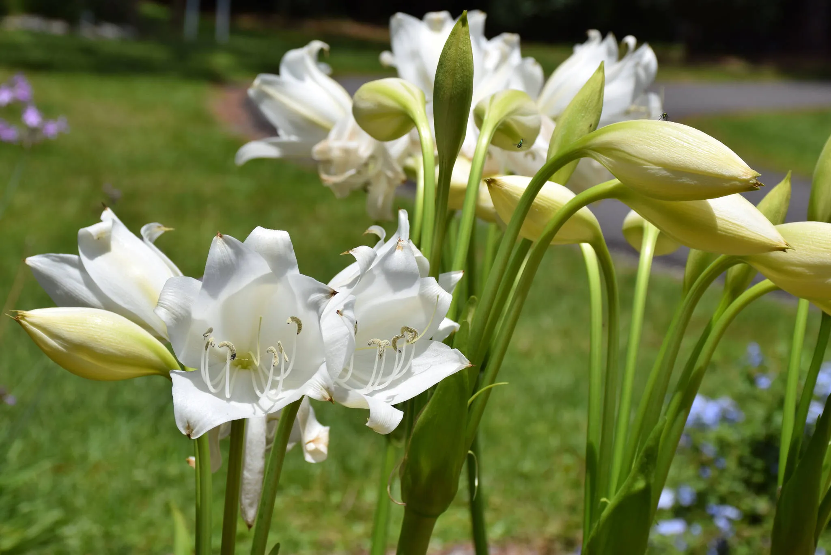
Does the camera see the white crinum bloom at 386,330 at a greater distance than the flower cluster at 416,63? No.
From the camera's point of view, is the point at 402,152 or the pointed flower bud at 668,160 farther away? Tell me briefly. I think the point at 402,152.
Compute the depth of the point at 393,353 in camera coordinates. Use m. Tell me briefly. Approximately 0.630 m.
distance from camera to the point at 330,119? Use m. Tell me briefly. About 0.806 m.
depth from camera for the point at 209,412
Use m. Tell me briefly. The point at 209,412 sits about 0.566 m away.
